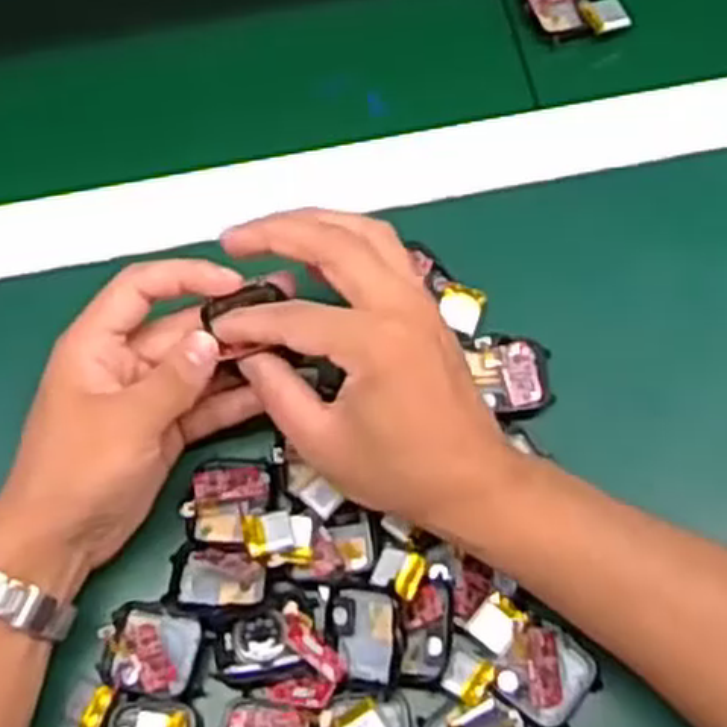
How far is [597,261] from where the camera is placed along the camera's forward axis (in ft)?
1.754

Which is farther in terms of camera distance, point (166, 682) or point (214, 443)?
point (214, 443)

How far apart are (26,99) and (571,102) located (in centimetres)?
29.0

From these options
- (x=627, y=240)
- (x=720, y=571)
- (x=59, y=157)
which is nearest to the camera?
(x=720, y=571)

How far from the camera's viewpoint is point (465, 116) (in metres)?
0.586

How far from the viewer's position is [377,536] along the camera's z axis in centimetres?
48.1

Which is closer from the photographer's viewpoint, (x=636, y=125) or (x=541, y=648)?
(x=541, y=648)

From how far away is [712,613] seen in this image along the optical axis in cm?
40.9

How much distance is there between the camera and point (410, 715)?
0.454 metres

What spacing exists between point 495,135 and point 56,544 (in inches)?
11.99

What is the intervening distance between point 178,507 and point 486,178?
225 mm

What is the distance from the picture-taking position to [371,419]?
420mm

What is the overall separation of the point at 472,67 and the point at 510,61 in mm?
21

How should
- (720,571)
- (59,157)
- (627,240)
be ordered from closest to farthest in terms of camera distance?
(720,571) < (627,240) < (59,157)

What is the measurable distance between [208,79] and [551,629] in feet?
1.142

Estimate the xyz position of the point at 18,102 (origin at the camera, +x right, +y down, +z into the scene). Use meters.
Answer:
(-0.185, -0.140, 0.589)

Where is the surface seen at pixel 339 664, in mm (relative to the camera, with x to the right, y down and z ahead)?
(-10, 125, 457)

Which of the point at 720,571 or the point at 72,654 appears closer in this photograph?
the point at 720,571

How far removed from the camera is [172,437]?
1.597ft

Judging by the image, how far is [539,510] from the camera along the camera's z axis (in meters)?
0.425

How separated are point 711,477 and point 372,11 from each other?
31.0 centimetres

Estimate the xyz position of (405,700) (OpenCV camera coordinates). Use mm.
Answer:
(18, 140, 456)

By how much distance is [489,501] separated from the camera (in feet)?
1.399
